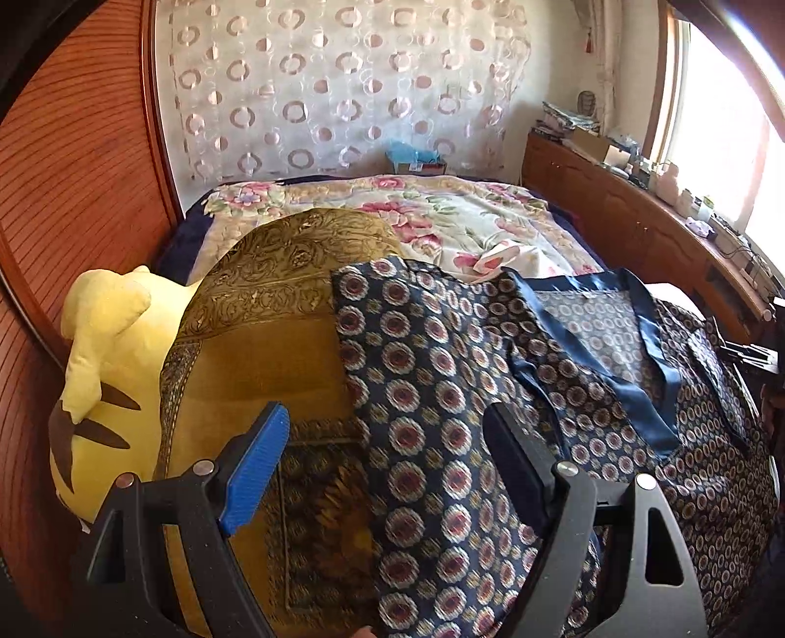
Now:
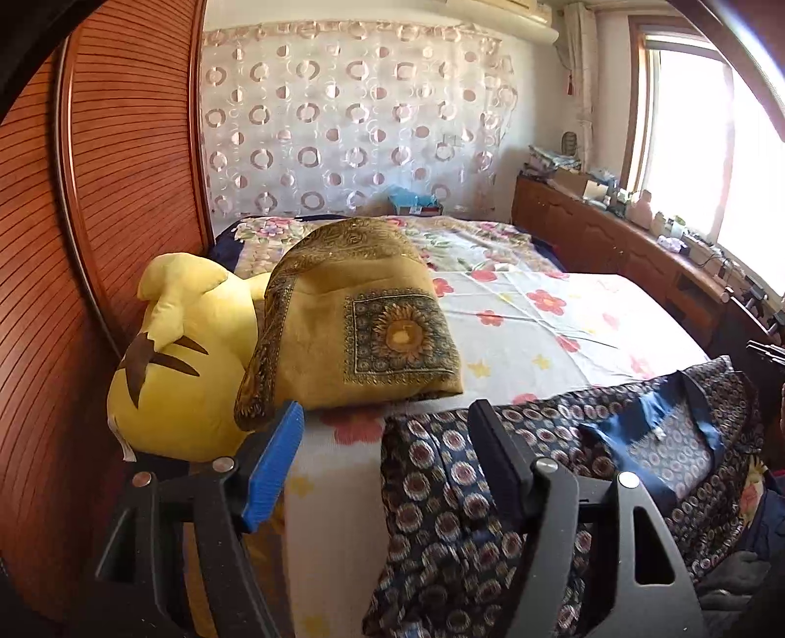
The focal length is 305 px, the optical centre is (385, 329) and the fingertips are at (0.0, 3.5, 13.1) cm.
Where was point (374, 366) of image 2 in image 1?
[318, 596]
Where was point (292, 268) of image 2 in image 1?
[194, 327]
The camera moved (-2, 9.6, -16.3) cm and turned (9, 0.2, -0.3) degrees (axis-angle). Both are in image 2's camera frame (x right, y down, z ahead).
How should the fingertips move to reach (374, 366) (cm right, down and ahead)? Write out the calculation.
Same point in image 1: (318, 596)
Lens distortion: too large to triangulate
Estimated depth: about 23.2 cm
Right of the camera = (x - centre x) * depth / focal length = (374 - 385) * 23.2 / 305 = -0.8 cm
Down from the camera = (y - centre y) * depth / focal length = (366 - 329) * 23.2 / 305 = 2.8 cm
From the fingertips = (right, down, depth) - fingertips = (-0.8, 2.8, 23.2) - (0.0, 3.5, 13.1) = (-0.8, -0.7, 10.1) cm
Would closing now pinch that exact spot? no
